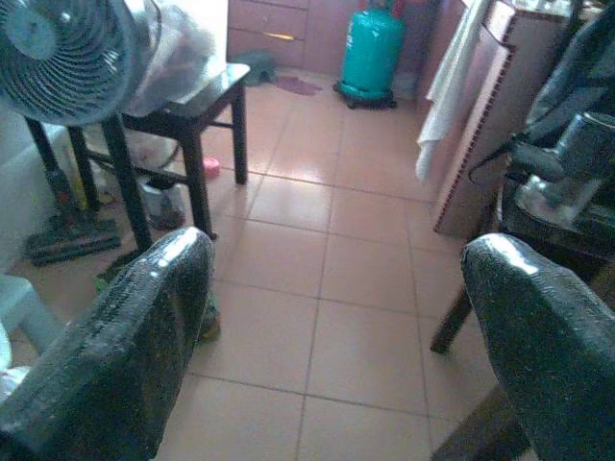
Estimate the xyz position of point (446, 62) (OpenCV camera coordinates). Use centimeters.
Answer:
(41.2, -48.2, 115.0)

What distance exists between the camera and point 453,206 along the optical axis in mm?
1169

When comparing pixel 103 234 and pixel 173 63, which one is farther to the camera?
pixel 103 234

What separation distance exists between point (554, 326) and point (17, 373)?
0.751 meters

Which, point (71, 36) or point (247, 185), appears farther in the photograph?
point (247, 185)

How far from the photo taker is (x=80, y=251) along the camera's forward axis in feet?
3.330

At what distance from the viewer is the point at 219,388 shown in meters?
0.830

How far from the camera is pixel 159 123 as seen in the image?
874 mm

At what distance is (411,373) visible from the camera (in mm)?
886

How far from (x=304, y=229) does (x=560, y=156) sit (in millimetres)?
701

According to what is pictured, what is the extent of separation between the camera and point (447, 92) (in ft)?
3.767

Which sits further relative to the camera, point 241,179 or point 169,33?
point 241,179

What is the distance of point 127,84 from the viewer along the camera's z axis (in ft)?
1.744

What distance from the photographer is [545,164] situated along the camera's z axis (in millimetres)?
701

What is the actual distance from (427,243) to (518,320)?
1.163 meters

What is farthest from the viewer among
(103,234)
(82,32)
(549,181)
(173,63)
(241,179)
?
(241,179)

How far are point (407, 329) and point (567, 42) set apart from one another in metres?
0.748

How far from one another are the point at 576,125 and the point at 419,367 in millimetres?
589

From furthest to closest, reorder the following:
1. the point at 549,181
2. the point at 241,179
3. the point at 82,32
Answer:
the point at 241,179
the point at 549,181
the point at 82,32

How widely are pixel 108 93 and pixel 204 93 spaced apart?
1.459ft

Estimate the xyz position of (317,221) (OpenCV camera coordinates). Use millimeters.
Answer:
(30, -11, 1227)

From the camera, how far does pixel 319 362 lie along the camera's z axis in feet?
2.908

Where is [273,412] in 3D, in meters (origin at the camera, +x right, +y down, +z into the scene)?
(-0.072, 0.392, 0.806)
